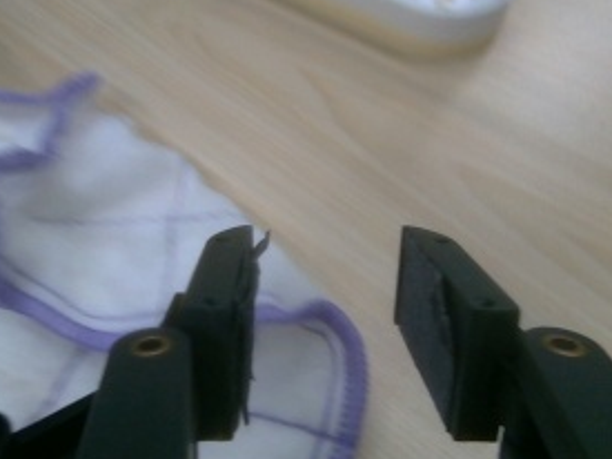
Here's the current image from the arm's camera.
The depth of the cloth at (334, 342) is 6.3 inches.
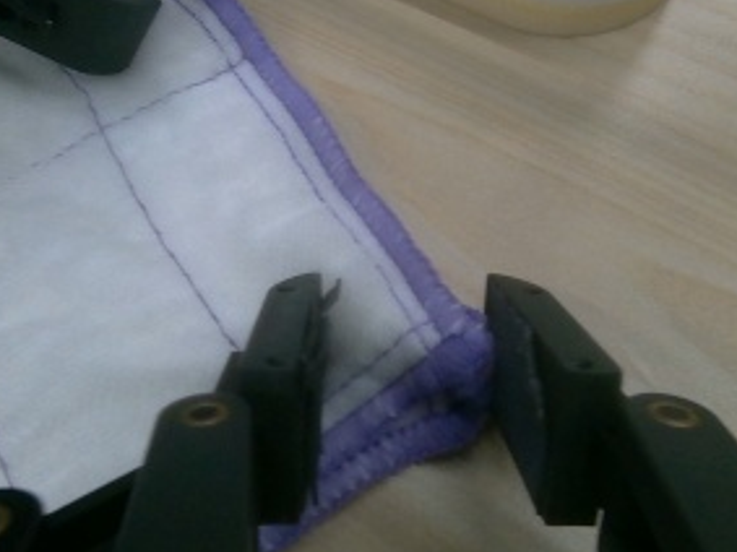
The depth of the cloth at (61, 272) is 4.1 inches.
